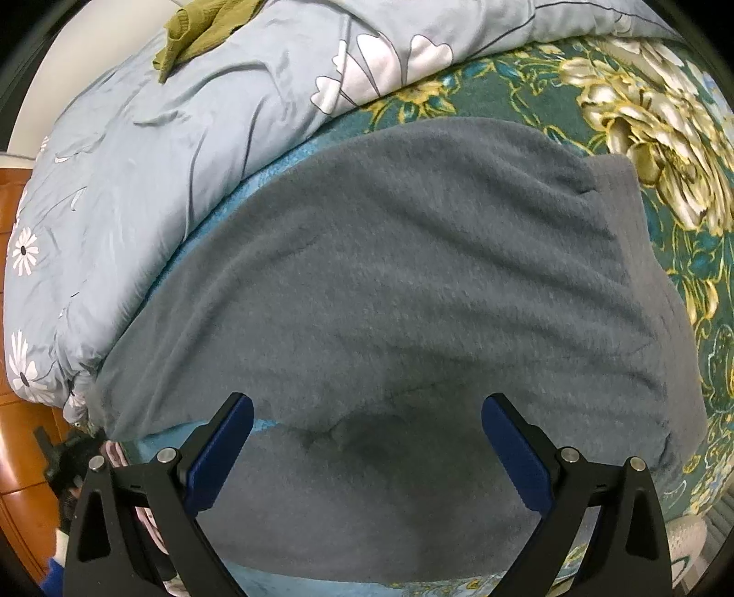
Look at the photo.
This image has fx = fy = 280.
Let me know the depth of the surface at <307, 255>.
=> approximately 7.8 inches
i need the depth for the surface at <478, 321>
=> approximately 6.6 inches
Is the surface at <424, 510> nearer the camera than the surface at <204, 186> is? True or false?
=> true
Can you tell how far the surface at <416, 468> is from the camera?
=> approximately 7.2 inches
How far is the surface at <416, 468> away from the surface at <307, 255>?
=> approximately 7.0 inches
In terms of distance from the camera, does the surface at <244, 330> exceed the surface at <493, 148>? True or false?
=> true
